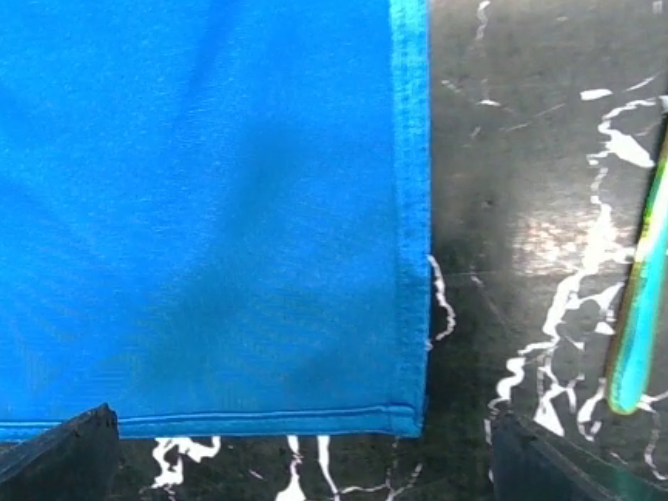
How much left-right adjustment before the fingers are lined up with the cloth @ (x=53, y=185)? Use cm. Left 6.8 cm.
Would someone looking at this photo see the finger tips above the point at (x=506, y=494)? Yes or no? Yes.
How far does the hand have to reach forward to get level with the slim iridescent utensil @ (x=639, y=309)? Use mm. About 41 mm.
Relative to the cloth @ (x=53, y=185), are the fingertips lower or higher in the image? Lower.
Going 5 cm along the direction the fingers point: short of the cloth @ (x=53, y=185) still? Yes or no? Yes.
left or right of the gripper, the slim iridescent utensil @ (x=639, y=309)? Right.
